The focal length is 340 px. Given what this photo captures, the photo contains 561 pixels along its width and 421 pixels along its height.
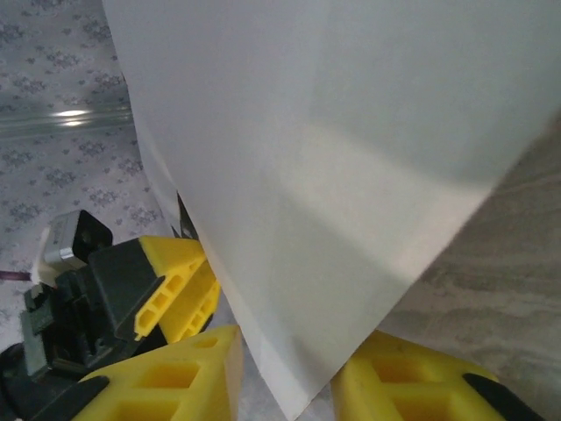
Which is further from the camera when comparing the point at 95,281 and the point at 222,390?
the point at 95,281

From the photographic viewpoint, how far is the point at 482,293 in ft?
0.238

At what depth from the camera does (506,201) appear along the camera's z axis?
0.064 metres

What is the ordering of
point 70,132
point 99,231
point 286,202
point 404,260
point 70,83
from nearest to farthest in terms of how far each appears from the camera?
point 404,260, point 286,202, point 99,231, point 70,83, point 70,132

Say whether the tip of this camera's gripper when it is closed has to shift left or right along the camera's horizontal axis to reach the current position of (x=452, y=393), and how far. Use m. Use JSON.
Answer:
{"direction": "right", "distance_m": 0.028}

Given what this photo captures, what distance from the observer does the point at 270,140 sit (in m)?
0.077

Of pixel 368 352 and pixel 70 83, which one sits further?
pixel 70 83

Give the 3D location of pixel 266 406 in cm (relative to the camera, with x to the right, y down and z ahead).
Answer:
(-1.2, 15.2, 26.4)

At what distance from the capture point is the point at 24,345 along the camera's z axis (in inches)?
6.83

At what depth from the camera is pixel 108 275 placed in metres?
0.196

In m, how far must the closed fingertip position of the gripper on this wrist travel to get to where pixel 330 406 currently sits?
0.086

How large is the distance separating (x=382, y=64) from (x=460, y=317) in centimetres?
6.2

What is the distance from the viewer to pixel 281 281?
9.6cm

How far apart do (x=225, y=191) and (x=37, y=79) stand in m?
0.681

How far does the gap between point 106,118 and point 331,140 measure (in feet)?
2.575

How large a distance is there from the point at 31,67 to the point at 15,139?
0.529ft

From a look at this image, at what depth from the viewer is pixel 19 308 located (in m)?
0.560

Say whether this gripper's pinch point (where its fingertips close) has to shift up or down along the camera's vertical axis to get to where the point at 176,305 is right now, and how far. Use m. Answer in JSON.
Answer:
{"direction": "down", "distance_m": 0.030}

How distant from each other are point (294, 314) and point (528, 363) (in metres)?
0.053

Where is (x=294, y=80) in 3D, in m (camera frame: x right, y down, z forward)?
(0.002, -0.024, 0.063)

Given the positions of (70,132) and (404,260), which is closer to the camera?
(404,260)

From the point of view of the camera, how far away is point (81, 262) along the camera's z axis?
9.44 inches

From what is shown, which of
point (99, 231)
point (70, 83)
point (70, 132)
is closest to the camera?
point (99, 231)

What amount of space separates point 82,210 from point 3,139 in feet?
1.855

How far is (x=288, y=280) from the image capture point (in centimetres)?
9.2

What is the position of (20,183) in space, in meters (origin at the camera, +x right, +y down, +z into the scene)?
(-0.489, -0.051, 0.634)

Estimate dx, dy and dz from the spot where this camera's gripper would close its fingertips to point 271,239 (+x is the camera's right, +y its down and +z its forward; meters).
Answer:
(-0.004, -0.027, 0.001)
